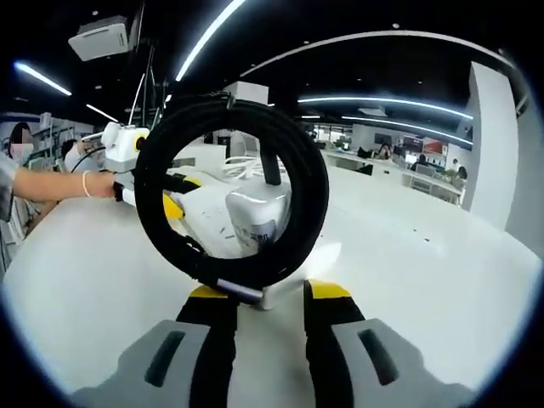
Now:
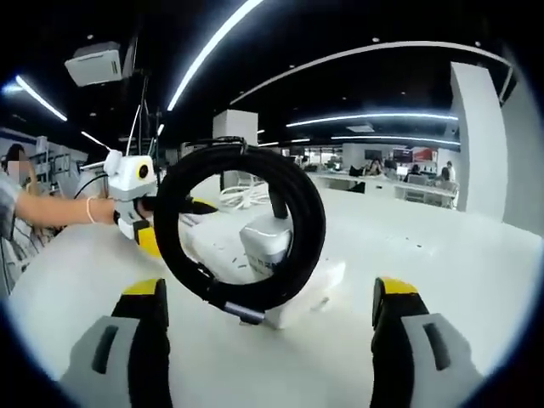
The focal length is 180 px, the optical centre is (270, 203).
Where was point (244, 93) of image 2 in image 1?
[255, 65]
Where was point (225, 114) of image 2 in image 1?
[235, 85]
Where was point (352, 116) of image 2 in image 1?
[365, 98]
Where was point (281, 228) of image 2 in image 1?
[274, 194]
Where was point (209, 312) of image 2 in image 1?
[195, 286]
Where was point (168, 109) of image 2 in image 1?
[176, 79]
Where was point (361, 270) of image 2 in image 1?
[360, 254]
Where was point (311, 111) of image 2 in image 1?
[323, 89]
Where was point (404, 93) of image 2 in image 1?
[420, 83]
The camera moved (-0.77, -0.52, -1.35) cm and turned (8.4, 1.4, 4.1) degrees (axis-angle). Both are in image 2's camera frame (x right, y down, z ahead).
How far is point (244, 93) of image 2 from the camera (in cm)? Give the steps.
Match in image 1: (255, 65)
Lens distortion: too large to triangulate
Depth by eye ≈ 368.7 cm
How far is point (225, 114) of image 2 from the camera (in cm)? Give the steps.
Match in image 1: (235, 85)
Lens distortion: too large to triangulate
Depth by eye ≈ 436.5 cm
